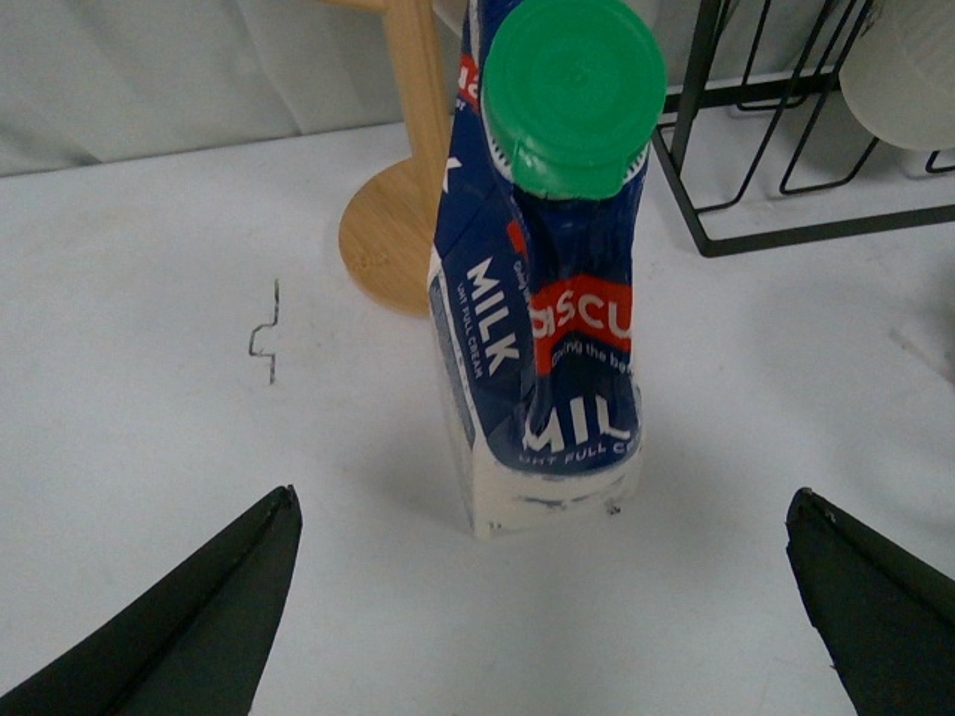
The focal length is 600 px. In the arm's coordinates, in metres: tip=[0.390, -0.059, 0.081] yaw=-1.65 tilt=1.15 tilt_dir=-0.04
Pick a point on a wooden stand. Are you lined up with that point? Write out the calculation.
Wooden stand: at (385, 231)
Where the gripper would land if lowered vertically: (525, 659)
Error right in the picture ≈ -0.070 m
Error up in the picture ≈ 0.217 m
Picture right, in the arm's axes = (cos(yaw), sin(yaw)) = (cos(-1.65), sin(-1.65)) = (-0.079, -0.997)
Picture up, in the arm's axes = (-sin(yaw), cos(yaw)) = (0.997, -0.079)
Move = error right × picture right + error up × picture up = -0.070 × (-0.079, -0.997) + 0.217 × (0.997, -0.079) = (0.222, 0.053) m
Goal = tip + move = (0.390, -0.059) + (0.222, 0.053) = (0.612, -0.006) m
Distance to move = √(0.222² + 0.053²) = 0.228 m
Lined up (within 0.02 m)? 0.228 ≥ 0.02, so no
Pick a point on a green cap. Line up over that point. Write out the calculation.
Green cap: at (572, 75)
Where the gripper would land if lowered vertically: (525, 659)
Error right in the picture ≈ 0.008 m
Error up in the picture ≈ 0.047 m
Picture right, in the arm's axes = (cos(yaw), sin(yaw)) = (cos(-1.65), sin(-1.65)) = (-0.079, -0.997)
Picture up, in the arm's axes = (-sin(yaw), cos(yaw)) = (0.997, -0.079)
Move = error right × picture right + error up × picture up = 0.008 × (-0.079, -0.997) + 0.047 × (0.997, -0.079) = (0.046, -0.012) m
Goal = tip + move = (0.390, -0.059) + (0.046, -0.012) = (0.436, -0.071) m
Distance to move = √(0.046² + (-0.012)²) = 0.048 m
Lined up before the move (within 0.02 m)? 0.048 ≥ 0.02, so no
